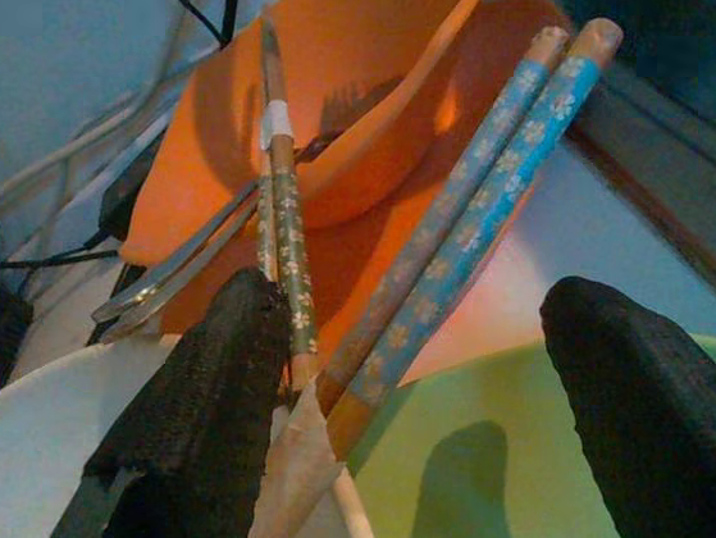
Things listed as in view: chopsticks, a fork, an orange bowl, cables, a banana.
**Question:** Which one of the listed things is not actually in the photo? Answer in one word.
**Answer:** Banana

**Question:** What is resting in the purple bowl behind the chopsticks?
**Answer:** The bowl is orange, not purple; a fork is in it.

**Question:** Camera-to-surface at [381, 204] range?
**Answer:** About 21.3 centimeters.

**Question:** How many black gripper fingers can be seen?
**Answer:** Two

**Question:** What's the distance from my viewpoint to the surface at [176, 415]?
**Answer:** I'd estimate 6.6 centimeters.

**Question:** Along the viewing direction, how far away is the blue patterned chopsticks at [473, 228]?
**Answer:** I'd say 9.1 centimeters.

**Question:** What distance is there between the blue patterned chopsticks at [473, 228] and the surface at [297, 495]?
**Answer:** approx 5.5 centimeters

